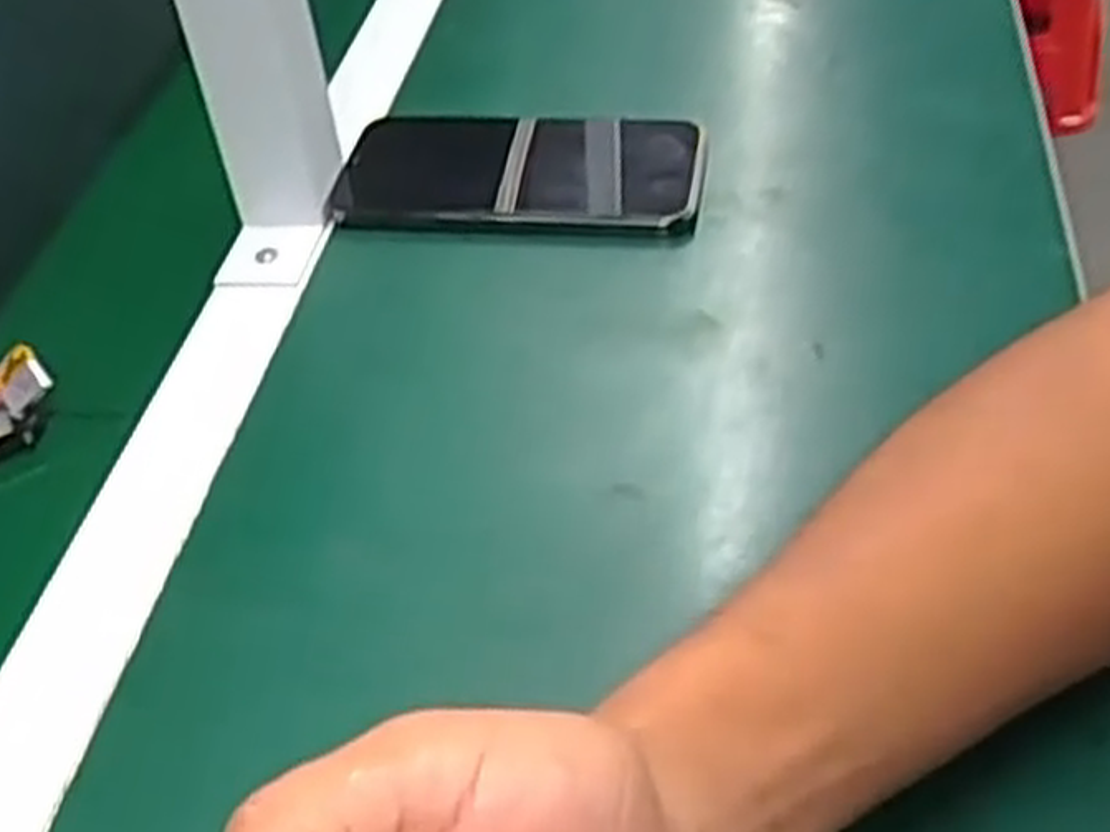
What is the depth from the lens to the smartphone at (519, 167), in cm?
58.5
